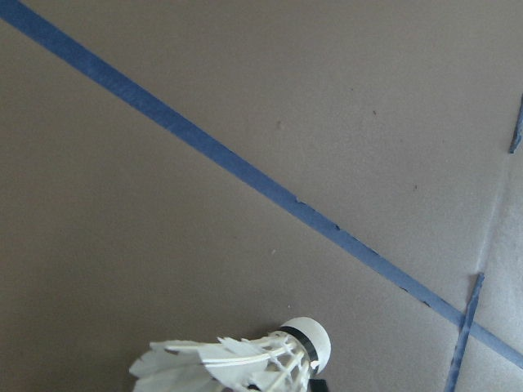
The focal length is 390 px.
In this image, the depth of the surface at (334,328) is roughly 23.2 cm.
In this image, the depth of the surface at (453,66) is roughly 30.9 cm.
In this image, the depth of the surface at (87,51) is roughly 17.4 cm.
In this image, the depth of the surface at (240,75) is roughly 21.2 cm.
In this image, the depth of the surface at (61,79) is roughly 16.8 cm.
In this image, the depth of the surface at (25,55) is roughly 16.1 cm.
